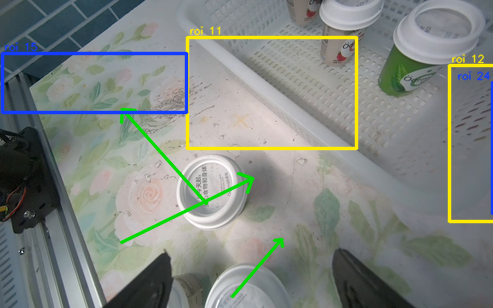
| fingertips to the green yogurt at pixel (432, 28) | 19.0 cm to the right, 12.1 cm up, 15.9 cm forward |
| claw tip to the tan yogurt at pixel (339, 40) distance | 26.5 cm |
